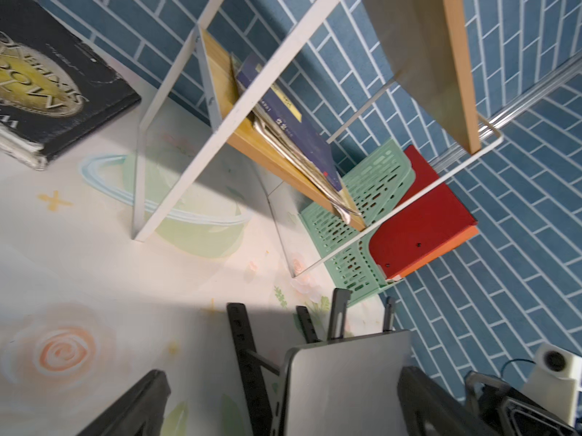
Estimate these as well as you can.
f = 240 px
* **range to the black book from gripper tips:** 352 millimetres
